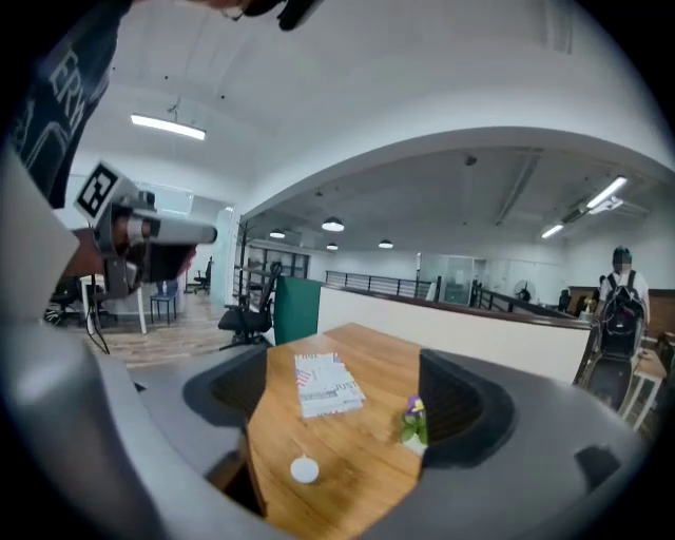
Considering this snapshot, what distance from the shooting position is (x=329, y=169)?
1448 mm

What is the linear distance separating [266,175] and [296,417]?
3.257 metres

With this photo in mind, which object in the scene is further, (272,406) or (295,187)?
(295,187)

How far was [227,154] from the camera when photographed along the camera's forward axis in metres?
2.516

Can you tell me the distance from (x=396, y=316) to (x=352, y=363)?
45.2cm

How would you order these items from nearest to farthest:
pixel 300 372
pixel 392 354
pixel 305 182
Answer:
pixel 300 372 < pixel 392 354 < pixel 305 182

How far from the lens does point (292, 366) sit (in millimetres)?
527

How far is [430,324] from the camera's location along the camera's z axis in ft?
2.615

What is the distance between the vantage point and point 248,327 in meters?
1.553

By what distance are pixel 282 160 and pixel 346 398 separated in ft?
9.471

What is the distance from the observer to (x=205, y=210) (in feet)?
9.585

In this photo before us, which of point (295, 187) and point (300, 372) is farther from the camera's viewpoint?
point (295, 187)

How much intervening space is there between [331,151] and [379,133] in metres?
0.547

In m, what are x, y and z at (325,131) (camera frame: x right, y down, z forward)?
(-0.173, -1.668, 1.525)

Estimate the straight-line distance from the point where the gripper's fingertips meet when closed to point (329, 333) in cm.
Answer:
83.6

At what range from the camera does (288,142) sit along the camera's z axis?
2.086 m

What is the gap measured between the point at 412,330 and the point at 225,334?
262.9 cm

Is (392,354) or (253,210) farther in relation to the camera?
(253,210)

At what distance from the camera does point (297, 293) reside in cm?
155.5

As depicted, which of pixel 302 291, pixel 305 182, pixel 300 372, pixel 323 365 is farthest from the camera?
pixel 305 182

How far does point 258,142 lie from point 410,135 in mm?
3281

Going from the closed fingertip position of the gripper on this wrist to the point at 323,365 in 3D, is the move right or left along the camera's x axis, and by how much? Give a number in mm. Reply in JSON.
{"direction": "left", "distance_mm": 52}

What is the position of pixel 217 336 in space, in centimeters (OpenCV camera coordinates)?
(-185.2, 99.7, 195.9)

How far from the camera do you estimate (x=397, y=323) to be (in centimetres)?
92.6

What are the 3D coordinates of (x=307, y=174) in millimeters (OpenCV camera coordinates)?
(-373, -1113, 1641)

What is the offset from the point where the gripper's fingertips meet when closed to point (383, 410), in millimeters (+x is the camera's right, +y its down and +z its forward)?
(130, 342, 249)

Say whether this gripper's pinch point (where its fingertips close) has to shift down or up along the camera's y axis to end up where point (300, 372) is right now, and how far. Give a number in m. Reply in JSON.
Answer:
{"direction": "down", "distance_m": 0.275}
